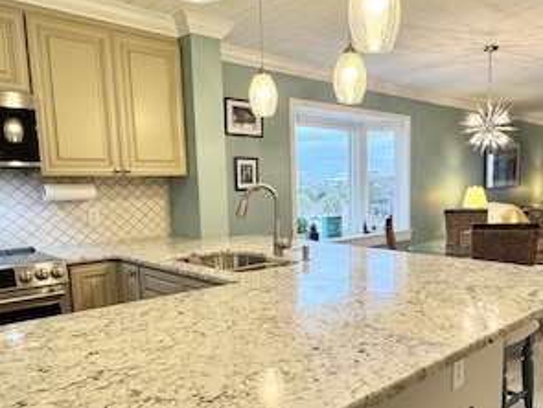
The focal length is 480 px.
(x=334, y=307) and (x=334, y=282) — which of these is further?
(x=334, y=282)

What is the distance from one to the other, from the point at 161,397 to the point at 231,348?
267mm

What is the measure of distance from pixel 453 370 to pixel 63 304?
224 centimetres

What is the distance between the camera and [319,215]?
5.00 meters

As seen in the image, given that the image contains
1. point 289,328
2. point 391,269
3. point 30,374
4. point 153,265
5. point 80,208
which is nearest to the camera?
point 30,374

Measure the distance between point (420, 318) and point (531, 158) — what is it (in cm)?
788

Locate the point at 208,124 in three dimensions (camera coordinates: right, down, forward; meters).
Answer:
(-0.40, -0.55, 3.62)

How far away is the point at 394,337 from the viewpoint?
1153 millimetres

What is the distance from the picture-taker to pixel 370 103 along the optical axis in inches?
201

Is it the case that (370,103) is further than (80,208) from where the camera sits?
Yes

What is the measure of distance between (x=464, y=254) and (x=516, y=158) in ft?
12.3

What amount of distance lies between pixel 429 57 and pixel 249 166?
1874 mm

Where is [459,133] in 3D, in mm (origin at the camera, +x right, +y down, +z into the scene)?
(2539, -925, 6131)

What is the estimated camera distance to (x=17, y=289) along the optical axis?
275 centimetres

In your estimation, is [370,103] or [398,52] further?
[370,103]

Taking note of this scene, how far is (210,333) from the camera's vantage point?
1.29m

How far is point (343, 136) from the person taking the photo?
522cm

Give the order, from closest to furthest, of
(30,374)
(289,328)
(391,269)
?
(30,374), (289,328), (391,269)

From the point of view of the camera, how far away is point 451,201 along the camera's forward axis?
608 centimetres

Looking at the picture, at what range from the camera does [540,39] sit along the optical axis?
11.8ft

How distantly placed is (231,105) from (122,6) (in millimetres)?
1060

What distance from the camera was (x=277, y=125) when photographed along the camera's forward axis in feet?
14.3

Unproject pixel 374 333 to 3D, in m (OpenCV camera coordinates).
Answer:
(0.28, 0.34, 1.20)
